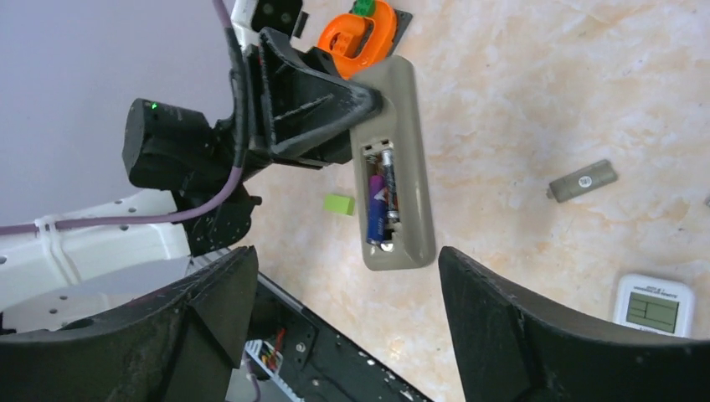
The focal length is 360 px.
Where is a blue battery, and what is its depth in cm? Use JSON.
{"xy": [378, 203], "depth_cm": 21.8}
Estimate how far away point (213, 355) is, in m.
0.103
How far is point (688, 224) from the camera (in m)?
0.305
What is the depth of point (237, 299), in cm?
12.2
